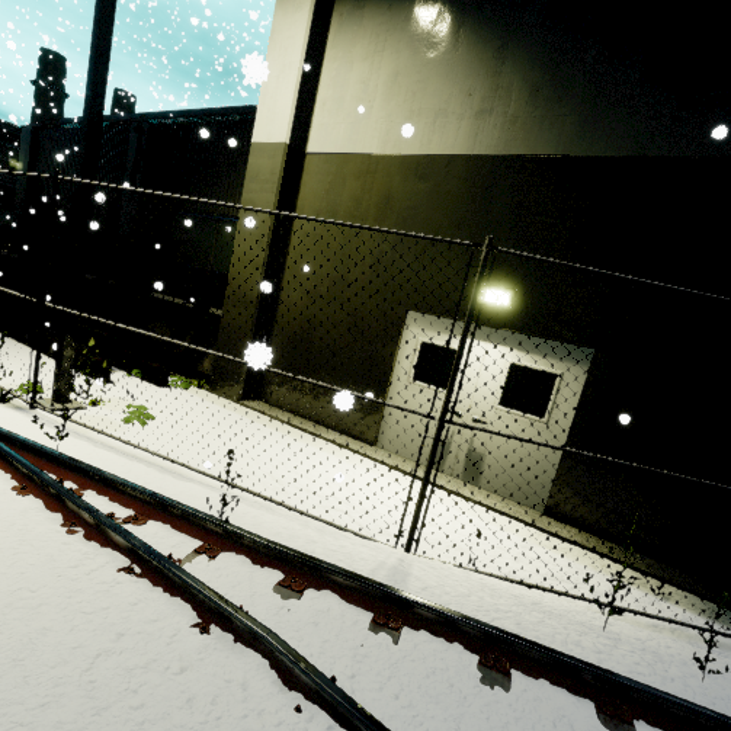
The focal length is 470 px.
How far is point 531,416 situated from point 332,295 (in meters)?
4.21

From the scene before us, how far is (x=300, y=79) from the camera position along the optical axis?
8.89 m

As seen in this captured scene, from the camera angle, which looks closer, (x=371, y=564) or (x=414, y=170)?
(x=371, y=564)

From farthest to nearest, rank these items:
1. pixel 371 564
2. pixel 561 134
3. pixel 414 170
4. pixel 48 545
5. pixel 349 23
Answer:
pixel 349 23
pixel 414 170
pixel 561 134
pixel 371 564
pixel 48 545

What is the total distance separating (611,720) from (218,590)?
258cm

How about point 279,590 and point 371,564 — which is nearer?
point 279,590

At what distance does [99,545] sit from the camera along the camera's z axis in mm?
3333

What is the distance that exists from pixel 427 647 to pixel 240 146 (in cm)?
1305

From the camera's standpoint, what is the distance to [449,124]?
777 cm

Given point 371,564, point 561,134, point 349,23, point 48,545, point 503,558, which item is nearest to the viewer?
point 48,545

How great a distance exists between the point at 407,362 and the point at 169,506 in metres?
5.04

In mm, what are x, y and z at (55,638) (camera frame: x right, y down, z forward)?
(-1689, 1494, 2405)

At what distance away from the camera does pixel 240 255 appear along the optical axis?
9529 millimetres

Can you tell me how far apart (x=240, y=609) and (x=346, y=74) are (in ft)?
30.0

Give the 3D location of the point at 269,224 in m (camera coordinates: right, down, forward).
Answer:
(-1.84, -2.67, 9.12)

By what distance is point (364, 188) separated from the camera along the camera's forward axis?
8597mm

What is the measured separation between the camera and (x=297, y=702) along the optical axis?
2.32 m

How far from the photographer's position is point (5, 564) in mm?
2918

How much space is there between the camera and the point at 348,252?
8726mm

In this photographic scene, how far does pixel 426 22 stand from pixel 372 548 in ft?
27.1

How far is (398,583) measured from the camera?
3650 millimetres

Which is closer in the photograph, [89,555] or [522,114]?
[89,555]

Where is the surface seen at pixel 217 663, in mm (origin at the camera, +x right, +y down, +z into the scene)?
(-835, 1683, 2486)
